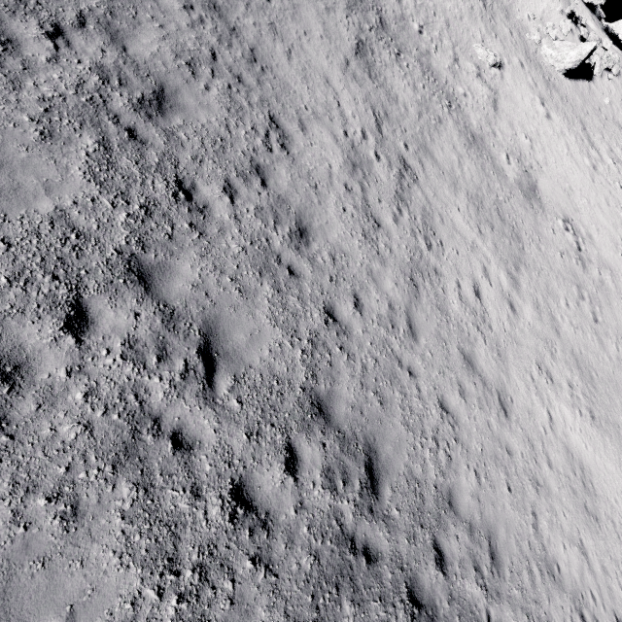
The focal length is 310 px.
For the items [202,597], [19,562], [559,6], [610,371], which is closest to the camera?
[19,562]

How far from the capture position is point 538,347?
11.9 m

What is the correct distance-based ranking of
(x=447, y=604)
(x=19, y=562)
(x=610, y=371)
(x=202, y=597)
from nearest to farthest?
(x=19, y=562) < (x=202, y=597) < (x=447, y=604) < (x=610, y=371)

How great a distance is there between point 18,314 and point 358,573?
6.76 metres

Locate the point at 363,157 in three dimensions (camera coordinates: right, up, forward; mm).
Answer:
(1839, 5314, 10797)

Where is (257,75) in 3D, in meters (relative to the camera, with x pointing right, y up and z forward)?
(-1.58, 6.92, 9.13)

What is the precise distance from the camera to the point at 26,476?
3678 mm

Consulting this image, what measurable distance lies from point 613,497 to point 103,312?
16085 mm

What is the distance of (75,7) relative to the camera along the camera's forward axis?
21.1 feet

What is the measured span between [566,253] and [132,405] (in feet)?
62.2

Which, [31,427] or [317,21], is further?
[317,21]

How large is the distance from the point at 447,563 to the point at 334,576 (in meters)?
3.08

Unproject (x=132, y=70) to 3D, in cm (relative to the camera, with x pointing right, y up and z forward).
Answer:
(-384, 518, 669)

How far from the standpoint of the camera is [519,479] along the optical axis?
894cm

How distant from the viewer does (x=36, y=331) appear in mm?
4230

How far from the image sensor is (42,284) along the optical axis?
4.46 metres

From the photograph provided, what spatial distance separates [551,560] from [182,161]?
44.8 ft

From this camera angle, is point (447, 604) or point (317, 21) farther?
point (317, 21)

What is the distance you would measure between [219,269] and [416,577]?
23.7 feet

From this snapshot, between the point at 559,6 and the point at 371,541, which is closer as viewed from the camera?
the point at 371,541

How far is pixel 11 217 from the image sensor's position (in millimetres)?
4535

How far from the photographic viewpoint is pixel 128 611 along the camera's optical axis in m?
3.74

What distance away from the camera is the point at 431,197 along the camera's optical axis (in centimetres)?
1220
